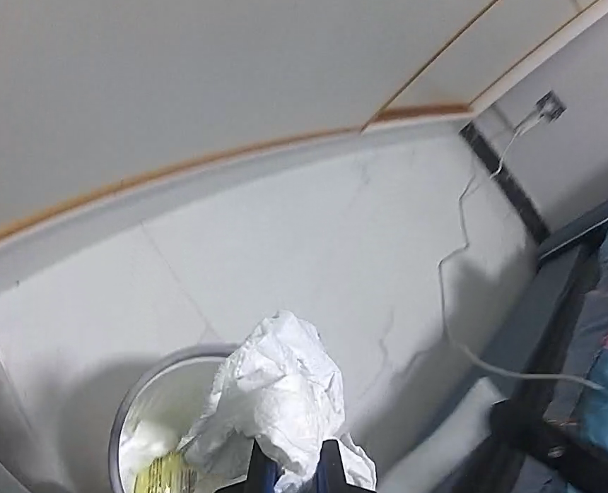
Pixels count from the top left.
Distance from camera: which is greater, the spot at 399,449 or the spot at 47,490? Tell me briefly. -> Looks like the spot at 399,449.
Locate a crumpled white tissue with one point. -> 280,394
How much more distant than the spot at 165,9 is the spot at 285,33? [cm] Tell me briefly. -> It's 13.9 cm deeper.
